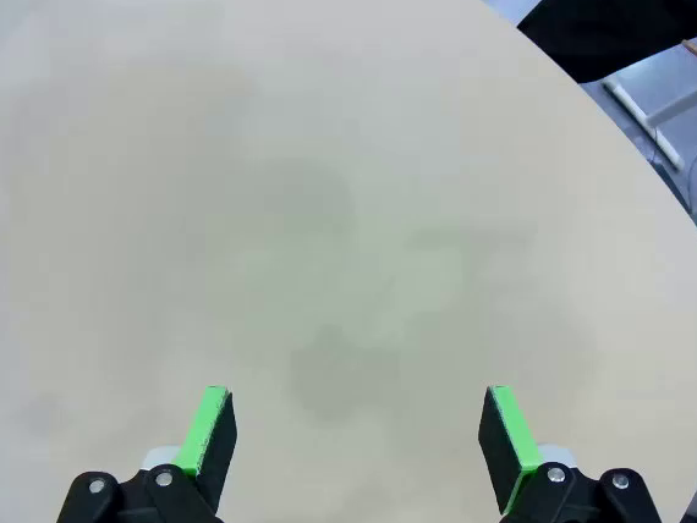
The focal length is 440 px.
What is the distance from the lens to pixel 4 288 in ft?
0.74

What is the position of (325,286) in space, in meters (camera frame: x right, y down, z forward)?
(-0.013, 0.015, 0.263)

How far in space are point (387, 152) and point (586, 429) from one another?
24.8cm

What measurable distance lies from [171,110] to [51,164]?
89 millimetres

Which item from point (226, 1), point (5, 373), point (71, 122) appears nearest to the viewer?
point (5, 373)

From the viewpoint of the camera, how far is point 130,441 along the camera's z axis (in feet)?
0.74

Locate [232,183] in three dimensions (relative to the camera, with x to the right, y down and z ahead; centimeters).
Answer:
(-7.0, -4.8, 26.3)

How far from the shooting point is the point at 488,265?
0.28 metres

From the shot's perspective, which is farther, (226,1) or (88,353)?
(226,1)

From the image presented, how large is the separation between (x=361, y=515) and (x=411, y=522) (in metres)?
0.03

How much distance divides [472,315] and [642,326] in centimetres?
16.5

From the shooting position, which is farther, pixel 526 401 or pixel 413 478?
pixel 526 401

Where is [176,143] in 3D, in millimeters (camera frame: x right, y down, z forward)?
(-108, -76, 260)

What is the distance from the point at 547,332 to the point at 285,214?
0.19m

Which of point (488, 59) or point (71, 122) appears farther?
point (488, 59)

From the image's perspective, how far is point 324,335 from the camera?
25.8cm

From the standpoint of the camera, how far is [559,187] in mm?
308

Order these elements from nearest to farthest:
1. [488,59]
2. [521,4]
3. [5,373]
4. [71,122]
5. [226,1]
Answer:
[5,373], [71,122], [226,1], [488,59], [521,4]

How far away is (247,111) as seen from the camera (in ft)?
0.89

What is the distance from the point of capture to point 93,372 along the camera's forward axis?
9.01 inches

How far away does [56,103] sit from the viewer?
24.9 cm

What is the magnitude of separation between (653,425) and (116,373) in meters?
0.41

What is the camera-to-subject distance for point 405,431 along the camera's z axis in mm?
257
